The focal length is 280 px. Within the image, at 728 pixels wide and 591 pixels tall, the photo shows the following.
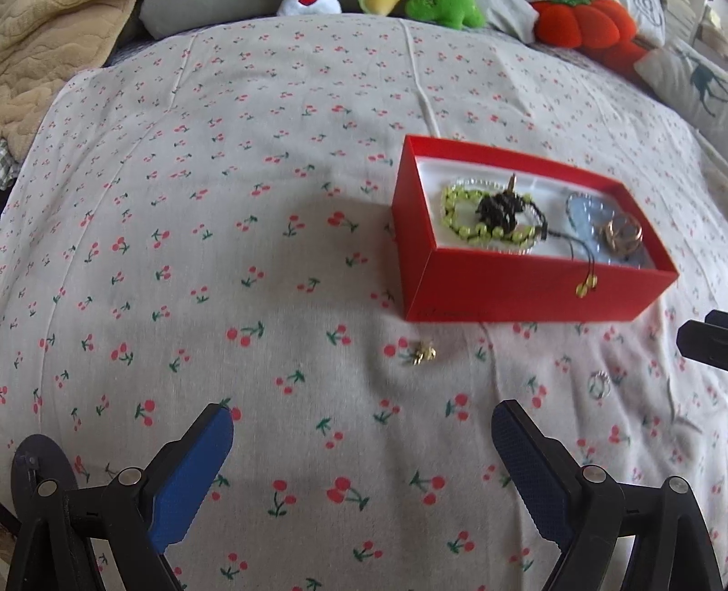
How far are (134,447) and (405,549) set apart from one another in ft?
0.451

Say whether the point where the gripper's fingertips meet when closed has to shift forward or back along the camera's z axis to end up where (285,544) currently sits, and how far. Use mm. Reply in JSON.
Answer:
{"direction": "back", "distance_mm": 18}

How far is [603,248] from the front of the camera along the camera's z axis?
16.6cm

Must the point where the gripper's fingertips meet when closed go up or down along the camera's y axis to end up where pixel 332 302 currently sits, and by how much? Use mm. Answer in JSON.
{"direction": "up", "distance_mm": 37}

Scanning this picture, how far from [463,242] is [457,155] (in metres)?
0.068

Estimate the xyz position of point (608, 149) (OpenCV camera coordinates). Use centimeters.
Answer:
(31.7, -20.4, 31.0)

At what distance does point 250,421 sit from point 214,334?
5.0 cm

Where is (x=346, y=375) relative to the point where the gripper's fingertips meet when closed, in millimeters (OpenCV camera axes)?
(-8, -2, 26)

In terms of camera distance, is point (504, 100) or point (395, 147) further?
point (504, 100)

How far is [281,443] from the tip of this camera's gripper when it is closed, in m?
0.046

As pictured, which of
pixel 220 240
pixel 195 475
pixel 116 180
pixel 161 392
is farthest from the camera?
pixel 116 180

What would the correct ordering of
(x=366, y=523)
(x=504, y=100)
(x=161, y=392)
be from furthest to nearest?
(x=504, y=100) > (x=161, y=392) > (x=366, y=523)

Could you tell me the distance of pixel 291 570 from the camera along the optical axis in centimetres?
10.5

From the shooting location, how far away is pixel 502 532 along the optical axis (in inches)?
4.52

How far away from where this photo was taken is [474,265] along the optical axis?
13.5cm

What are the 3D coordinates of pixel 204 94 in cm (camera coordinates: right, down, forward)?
(-18.7, -24.7, 29.8)

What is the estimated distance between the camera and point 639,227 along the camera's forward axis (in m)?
0.159

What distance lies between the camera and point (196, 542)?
10.7 centimetres

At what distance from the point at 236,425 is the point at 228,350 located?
3.8cm

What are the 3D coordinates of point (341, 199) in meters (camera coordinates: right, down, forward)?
(-0.015, -0.070, 0.211)

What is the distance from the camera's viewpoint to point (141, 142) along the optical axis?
10.14 inches

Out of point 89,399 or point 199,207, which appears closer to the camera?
point 89,399

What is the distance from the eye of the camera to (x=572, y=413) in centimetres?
15.2

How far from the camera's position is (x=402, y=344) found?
6.55 inches

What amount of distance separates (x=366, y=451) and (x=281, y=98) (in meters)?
0.319

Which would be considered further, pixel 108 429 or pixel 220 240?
pixel 220 240

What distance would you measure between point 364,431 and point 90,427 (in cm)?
15.2
